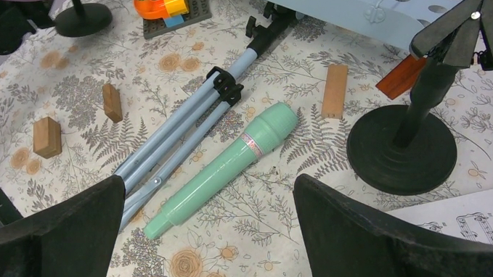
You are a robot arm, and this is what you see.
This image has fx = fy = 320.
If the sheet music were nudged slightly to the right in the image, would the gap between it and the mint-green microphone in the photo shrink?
no
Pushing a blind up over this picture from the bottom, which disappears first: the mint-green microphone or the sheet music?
the sheet music
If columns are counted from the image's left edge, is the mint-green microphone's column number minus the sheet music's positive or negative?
negative
